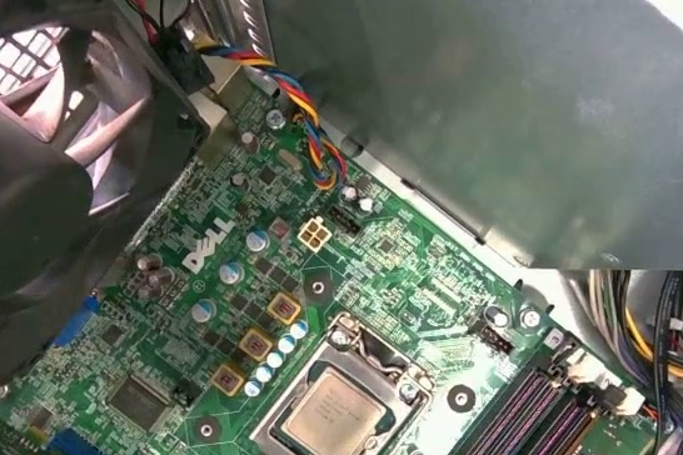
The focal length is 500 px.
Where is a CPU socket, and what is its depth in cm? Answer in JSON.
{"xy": [358, 391], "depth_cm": 20.0}
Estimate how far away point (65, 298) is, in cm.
14.8
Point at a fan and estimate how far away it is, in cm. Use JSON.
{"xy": [40, 183], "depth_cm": 9.7}
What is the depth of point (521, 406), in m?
0.202
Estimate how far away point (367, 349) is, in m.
0.202
